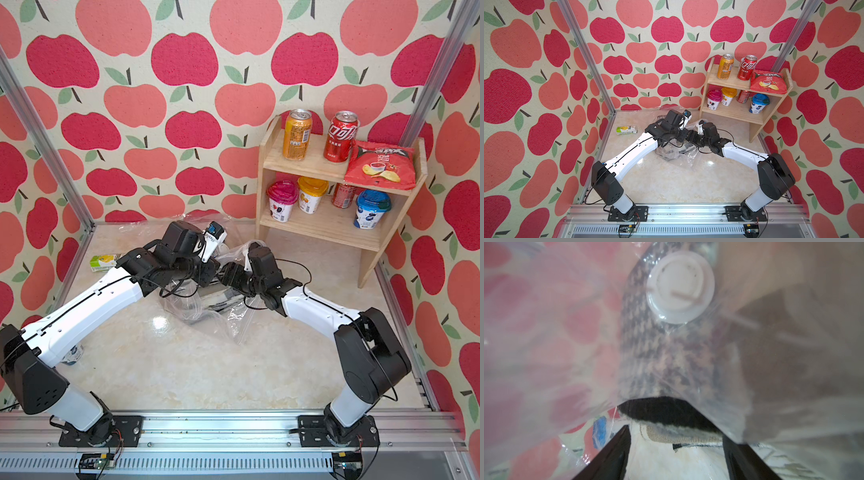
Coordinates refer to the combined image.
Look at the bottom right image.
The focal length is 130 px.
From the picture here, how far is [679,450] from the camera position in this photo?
0.974 feet

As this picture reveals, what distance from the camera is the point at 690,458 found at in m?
0.27

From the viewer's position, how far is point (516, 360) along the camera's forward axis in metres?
0.44

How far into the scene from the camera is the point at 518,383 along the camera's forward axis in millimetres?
424

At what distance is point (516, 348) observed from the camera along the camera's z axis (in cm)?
45.2

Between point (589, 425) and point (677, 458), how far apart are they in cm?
46.6

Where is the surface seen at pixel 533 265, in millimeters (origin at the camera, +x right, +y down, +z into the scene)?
(-497, -305, 469)

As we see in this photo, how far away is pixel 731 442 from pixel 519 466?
731 millimetres

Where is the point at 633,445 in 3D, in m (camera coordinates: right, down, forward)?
(-0.141, 0.287, 0.471)

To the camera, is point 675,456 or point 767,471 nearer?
point 767,471

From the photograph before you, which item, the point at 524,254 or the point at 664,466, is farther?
the point at 524,254

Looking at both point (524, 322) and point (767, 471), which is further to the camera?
point (524, 322)

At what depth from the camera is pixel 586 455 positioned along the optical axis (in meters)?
0.56

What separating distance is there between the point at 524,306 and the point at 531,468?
0.53 meters

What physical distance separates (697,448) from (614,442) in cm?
23.5

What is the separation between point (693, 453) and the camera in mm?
264

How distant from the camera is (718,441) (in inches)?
4.57

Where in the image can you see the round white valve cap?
(679, 287)

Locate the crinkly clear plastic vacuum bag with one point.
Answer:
[546, 349]
